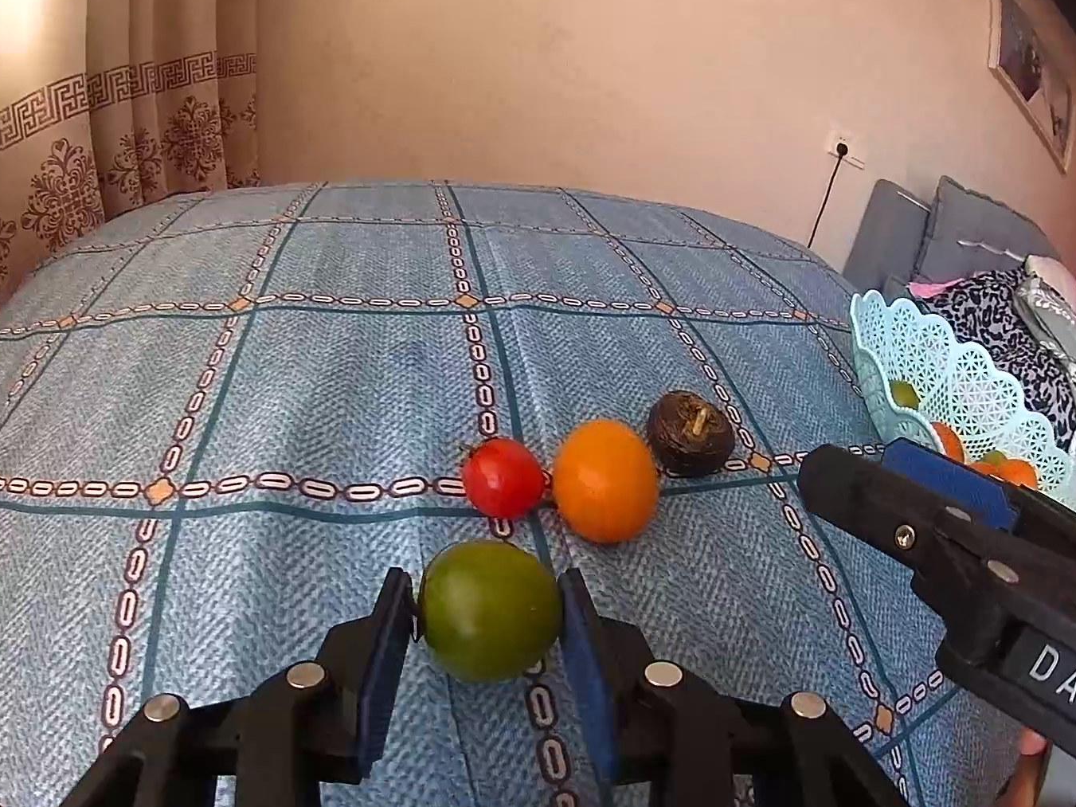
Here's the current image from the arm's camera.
(1) In the camera image, is it false that the red tomato at x=502, y=475 isn't on the dark brown fruit at x=690, y=432's left?
Solution: Yes
(2) Suppose a depth sensor read the red tomato at x=502, y=475 as exactly as far away as the green fruit at x=489, y=610, and the reading for the green fruit at x=489, y=610 was accurate. Was the reading for the red tomato at x=502, y=475 too low or too high?
Solution: Too low
(3) To swap the places of the dark brown fruit at x=690, y=432 and the green fruit at x=489, y=610, which way in the image must the dark brown fruit at x=690, y=432 move, left or right?
Solution: Left
